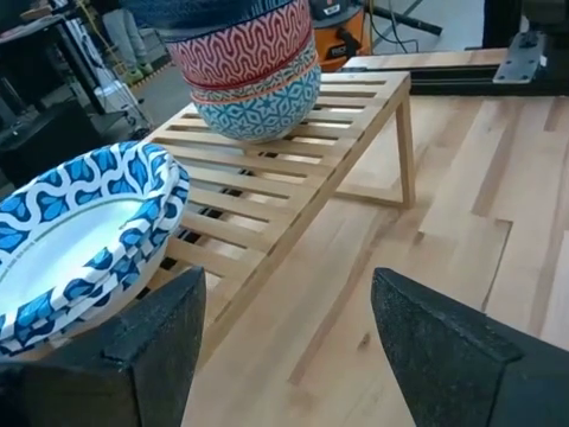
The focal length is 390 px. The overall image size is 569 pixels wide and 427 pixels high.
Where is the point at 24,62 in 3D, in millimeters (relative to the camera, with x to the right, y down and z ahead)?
(-1881, -1094, 2622)

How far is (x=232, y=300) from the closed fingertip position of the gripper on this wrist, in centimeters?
12.3

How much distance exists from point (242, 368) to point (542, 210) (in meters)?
0.361

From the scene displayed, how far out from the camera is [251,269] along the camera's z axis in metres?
0.237

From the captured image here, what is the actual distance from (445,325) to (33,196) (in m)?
0.317

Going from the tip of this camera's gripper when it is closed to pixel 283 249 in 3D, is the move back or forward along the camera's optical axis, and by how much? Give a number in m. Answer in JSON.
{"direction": "forward", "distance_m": 0.149}

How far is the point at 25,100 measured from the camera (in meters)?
2.645

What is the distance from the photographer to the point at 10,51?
7.935 ft

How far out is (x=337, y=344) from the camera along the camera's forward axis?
0.370m

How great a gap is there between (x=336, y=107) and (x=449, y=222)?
7.69 inches

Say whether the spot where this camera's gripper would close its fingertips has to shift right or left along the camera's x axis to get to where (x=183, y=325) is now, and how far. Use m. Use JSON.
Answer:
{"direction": "left", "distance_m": 0.024}

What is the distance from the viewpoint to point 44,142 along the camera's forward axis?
2.094 metres

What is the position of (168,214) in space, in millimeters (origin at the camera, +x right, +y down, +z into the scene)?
(-66, 0, 214)

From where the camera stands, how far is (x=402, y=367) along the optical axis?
0.091 metres

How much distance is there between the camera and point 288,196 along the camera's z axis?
0.936 feet

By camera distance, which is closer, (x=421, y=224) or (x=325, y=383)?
(x=325, y=383)

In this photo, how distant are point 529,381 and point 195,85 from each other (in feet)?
0.988

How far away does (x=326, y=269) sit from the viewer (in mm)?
443

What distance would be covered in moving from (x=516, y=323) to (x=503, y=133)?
1.025 feet

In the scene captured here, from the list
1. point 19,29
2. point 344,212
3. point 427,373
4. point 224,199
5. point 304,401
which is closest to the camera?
point 427,373

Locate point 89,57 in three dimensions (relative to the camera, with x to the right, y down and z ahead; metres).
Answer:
(-1.596, -1.276, 3.017)

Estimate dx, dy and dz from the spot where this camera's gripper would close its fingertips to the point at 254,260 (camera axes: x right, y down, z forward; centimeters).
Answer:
(-2.1, 0.9, 13.3)

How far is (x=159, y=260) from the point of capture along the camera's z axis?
227 mm

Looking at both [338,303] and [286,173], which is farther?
[338,303]

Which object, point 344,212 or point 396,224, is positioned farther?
point 344,212

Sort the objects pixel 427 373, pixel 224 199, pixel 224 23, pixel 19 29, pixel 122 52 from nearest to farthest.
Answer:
pixel 427 373 → pixel 224 23 → pixel 224 199 → pixel 19 29 → pixel 122 52

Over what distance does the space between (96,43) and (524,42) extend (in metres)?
3.262
